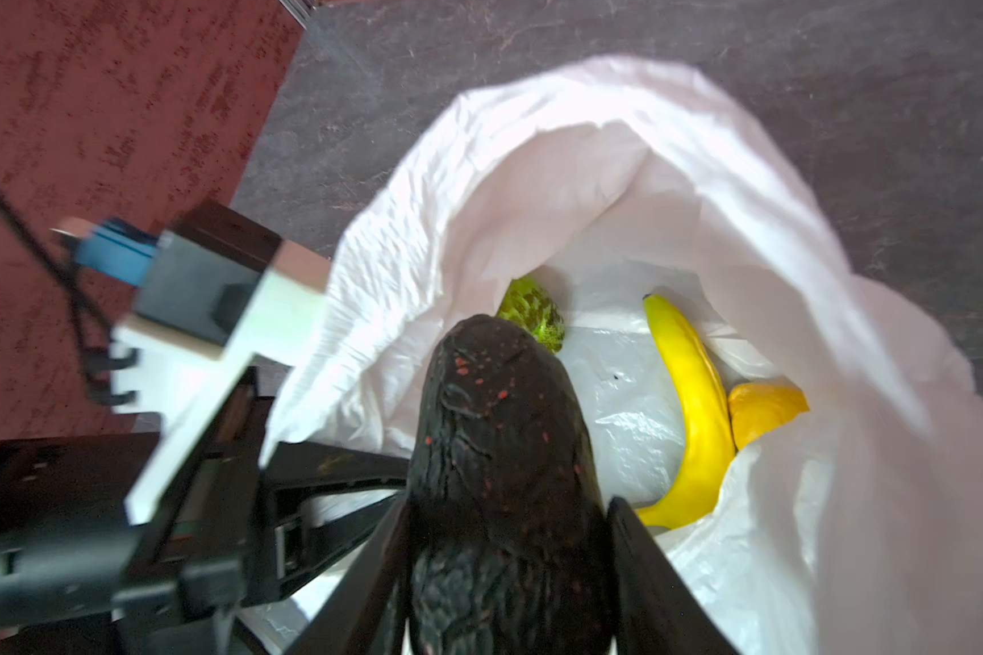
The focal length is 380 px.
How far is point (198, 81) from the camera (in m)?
0.559
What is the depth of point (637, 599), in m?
0.061
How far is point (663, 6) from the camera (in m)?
0.383
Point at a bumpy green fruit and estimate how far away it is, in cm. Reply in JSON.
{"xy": [538, 310], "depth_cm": 29.8}
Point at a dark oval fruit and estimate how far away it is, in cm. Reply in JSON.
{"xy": [512, 554], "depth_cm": 6.8}
